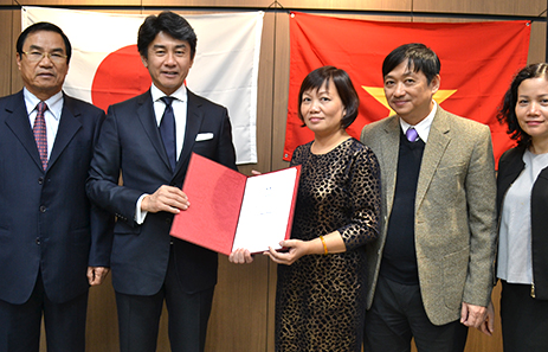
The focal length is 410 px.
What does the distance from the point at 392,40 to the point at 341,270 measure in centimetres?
163

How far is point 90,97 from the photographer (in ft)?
9.01

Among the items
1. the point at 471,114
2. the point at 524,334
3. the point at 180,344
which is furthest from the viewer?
the point at 471,114

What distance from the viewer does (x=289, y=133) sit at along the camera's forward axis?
2.67 m

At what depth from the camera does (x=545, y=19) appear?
2565mm

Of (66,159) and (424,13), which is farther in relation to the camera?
(424,13)

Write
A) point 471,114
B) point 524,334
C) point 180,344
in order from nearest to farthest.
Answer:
1. point 524,334
2. point 180,344
3. point 471,114

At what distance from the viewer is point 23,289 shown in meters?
1.86

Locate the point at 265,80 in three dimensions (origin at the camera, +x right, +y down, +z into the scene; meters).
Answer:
(-0.05, -0.63, 2.69)

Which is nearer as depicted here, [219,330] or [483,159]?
[483,159]

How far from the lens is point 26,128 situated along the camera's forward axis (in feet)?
6.22

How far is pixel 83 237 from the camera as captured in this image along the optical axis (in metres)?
1.94

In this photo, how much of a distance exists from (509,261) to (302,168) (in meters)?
0.88

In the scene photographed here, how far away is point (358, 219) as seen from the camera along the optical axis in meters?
1.61

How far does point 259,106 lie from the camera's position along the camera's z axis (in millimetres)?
2701

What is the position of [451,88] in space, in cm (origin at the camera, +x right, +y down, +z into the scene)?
(114, -56, 257)

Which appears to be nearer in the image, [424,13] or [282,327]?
[282,327]

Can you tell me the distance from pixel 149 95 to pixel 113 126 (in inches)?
8.1

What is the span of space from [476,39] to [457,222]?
1508mm

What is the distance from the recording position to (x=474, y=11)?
2.57 metres

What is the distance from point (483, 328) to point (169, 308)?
1.31 metres

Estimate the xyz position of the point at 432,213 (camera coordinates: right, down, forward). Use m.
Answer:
(0.62, 0.15, 1.59)

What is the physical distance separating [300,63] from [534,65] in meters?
1.43
